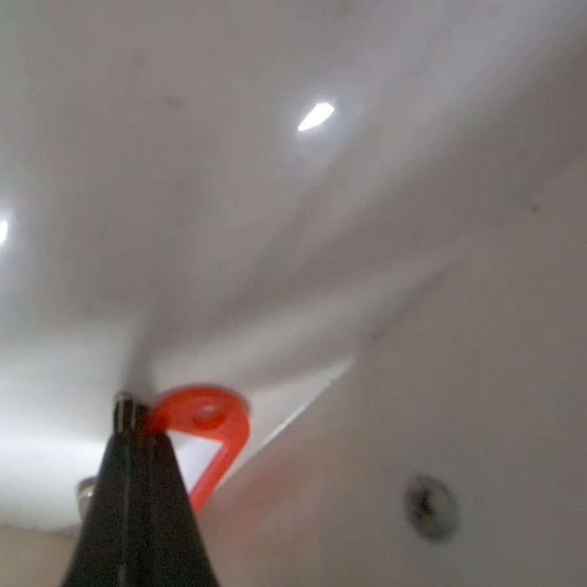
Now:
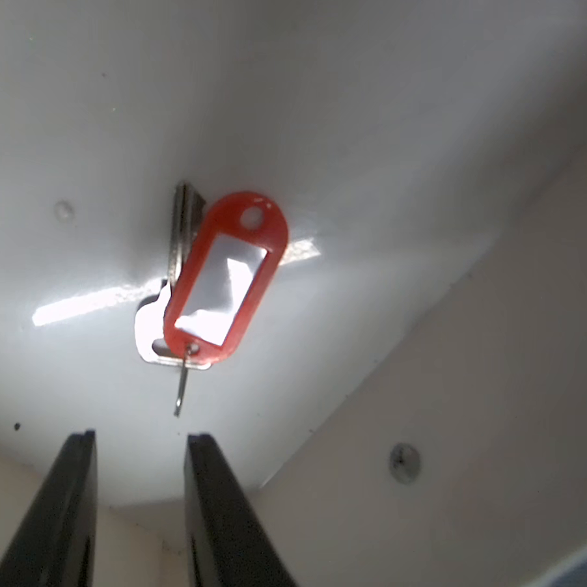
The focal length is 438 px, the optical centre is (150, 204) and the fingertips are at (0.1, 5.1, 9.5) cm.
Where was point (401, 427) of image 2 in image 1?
[419, 448]
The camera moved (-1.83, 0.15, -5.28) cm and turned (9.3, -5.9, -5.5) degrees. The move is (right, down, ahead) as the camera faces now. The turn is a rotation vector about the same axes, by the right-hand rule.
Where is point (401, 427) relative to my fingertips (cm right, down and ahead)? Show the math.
Same point in image 1: (419, 448)
Lens distortion: small
With the camera's turn undone = (419, 448) rotated by (-9.3, 5.9, 5.5) degrees = (491, 610)
Disparity in y = 610 − 427 = 183 px
Pixels from centre = 610 − 204 = 406 px
Depth = (focal length × move down − pixels from centre × move ahead) ÷ disparity = (438 × 0.15 − 406 × (-5.28)) ÷ 183 = (65.7 − (-2143.68)) ÷ 183 = 2209.38 ÷ 183 = 12.1 cm
Right of the camera ≈ 7.0 cm
Down from the camera ≈ 5.8 cm
From the fingertips = (right, down, depth) − fingertips = (7.0, 5.8, 12.1) − (0.1, 5.1, 9.5) = (6.9, 0.7, 2.6) cm
Between the fingers? no
